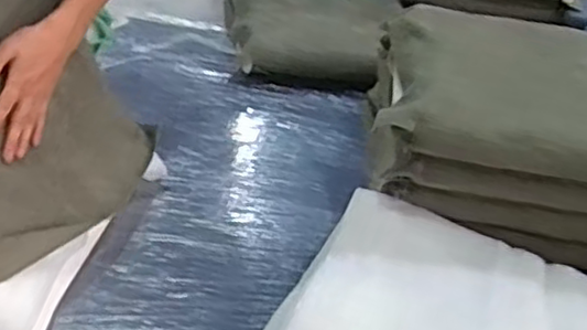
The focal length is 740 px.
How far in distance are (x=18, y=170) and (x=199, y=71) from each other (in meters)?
0.67

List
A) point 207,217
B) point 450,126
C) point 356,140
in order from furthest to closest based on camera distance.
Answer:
point 356,140, point 207,217, point 450,126

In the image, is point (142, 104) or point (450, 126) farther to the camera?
point (142, 104)

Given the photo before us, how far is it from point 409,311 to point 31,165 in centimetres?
54.5

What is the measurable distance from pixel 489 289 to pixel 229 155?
0.55m

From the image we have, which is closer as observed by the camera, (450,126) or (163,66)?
(450,126)

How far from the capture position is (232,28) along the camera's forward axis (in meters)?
1.68

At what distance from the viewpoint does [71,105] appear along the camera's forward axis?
1.14 m

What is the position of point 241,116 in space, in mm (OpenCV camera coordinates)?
(-100, -93, 1466)

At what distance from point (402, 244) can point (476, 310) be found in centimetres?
15.4

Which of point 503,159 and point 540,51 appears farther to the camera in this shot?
point 540,51

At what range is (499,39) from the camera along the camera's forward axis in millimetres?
1286

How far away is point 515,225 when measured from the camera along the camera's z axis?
1148 mm

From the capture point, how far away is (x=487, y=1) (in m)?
1.84

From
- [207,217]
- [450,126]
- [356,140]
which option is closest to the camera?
[450,126]

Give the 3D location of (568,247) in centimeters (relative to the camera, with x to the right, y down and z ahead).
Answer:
(43.9, 13.1, 115.0)

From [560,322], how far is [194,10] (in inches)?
48.31

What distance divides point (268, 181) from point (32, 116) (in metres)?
0.46

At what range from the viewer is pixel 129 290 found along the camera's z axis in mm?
1083

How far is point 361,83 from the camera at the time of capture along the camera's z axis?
1517mm

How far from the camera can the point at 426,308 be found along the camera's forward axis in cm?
103.1

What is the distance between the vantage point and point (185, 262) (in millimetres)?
1147

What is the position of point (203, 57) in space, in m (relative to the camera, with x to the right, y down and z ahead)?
(-0.193, -0.228, 1.629)
